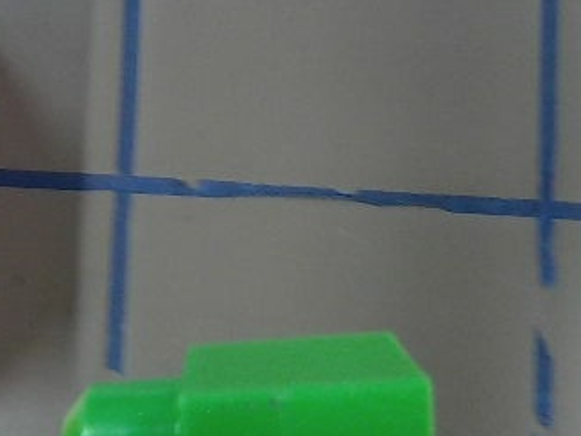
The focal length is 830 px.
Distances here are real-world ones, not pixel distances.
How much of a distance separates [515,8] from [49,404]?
0.345 metres

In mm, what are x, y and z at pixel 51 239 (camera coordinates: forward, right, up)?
(455, -133, -12)

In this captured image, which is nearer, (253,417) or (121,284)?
(253,417)

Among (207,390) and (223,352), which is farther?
(223,352)

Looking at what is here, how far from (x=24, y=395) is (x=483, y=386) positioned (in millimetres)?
255

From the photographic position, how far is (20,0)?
0.464 m

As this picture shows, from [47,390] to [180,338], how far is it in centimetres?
7.9

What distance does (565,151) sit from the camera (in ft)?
1.620

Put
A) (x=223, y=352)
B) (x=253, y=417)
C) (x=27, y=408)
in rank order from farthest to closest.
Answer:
(x=27, y=408) → (x=223, y=352) → (x=253, y=417)

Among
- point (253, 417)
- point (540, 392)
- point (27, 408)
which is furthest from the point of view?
point (540, 392)

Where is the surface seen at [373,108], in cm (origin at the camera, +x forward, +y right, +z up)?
(48.3, 4.6, 6.1)

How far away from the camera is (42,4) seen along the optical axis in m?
0.465

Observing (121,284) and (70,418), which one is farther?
(121,284)

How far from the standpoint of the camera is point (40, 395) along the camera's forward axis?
44.7cm

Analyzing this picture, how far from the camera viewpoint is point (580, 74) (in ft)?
1.635

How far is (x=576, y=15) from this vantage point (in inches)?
19.73

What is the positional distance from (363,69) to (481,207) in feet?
0.335

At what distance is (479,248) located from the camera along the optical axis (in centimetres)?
48.3

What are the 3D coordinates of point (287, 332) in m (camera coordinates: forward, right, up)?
(0.466, -0.002, -0.064)

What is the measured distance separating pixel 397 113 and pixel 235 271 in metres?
0.127

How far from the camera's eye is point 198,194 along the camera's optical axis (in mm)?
467

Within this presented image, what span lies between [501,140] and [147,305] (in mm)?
219

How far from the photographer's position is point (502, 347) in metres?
0.480
